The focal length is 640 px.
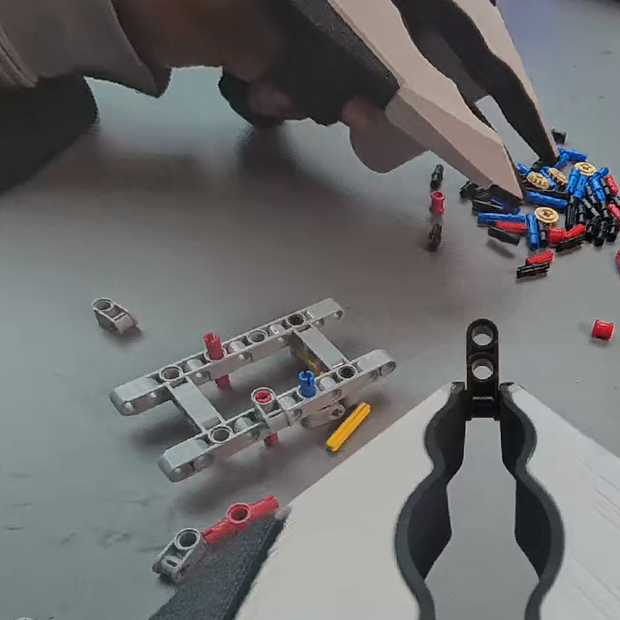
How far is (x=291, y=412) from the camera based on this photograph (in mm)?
222

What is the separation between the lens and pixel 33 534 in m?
0.211

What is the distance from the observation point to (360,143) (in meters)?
0.305

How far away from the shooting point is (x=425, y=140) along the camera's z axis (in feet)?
0.873

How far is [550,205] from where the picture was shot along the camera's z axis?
0.332 m

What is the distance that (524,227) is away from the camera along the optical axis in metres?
0.315

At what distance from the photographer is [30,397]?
0.828 feet
